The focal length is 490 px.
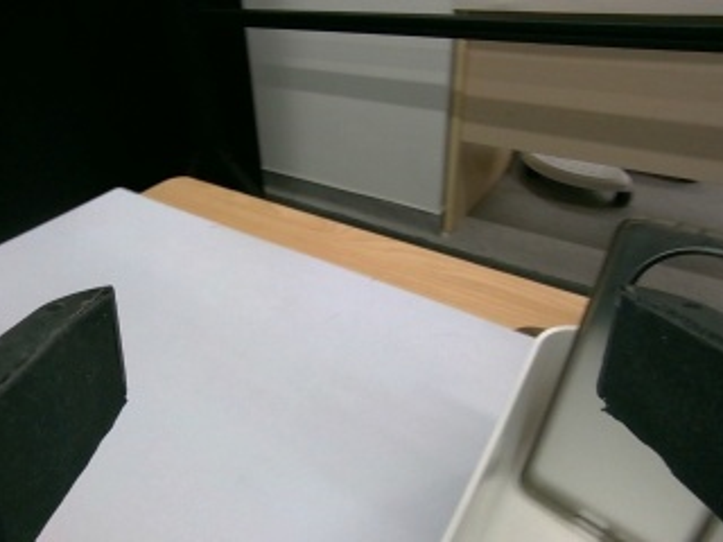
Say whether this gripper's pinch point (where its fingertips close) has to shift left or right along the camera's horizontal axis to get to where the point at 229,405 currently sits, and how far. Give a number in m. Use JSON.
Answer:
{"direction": "left", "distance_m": 0.093}

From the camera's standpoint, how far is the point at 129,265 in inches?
19.25

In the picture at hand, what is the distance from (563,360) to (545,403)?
0.031 meters

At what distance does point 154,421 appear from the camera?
0.333 meters

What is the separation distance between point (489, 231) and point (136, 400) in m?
1.497

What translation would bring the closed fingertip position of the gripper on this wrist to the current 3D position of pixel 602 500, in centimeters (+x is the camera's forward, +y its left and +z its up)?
(15.3, -12.6, -11.3)

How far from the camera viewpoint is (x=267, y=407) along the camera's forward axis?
34.4cm

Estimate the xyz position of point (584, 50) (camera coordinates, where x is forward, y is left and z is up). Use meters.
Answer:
(1.249, -0.540, 0.539)

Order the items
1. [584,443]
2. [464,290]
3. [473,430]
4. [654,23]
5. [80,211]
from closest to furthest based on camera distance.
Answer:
1. [584,443]
2. [473,430]
3. [464,290]
4. [80,211]
5. [654,23]

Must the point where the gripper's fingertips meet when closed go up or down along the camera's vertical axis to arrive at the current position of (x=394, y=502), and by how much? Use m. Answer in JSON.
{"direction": "down", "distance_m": 0.128}

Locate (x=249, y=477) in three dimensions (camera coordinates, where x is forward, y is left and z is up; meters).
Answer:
(0.300, 0.070, -0.129)

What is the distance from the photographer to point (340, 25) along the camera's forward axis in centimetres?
114.2

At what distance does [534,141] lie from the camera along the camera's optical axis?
1.411m

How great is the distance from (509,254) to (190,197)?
1.177m

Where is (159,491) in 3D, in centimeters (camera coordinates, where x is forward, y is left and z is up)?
(29.1, 12.5, -13.6)

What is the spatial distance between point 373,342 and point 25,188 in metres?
1.018

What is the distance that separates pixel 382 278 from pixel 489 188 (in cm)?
154.6

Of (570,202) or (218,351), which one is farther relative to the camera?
(570,202)

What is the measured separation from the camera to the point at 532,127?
4.577 feet

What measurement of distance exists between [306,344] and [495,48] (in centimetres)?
121.6

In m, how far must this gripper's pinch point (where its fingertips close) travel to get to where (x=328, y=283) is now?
0.347

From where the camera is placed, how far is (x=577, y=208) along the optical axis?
1.796 metres

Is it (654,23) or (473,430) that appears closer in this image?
(473,430)

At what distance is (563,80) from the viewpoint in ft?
4.265

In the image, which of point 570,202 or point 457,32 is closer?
point 457,32

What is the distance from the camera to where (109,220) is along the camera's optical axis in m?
0.570

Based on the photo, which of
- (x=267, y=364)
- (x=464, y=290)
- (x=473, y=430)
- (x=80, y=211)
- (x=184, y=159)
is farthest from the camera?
(x=184, y=159)
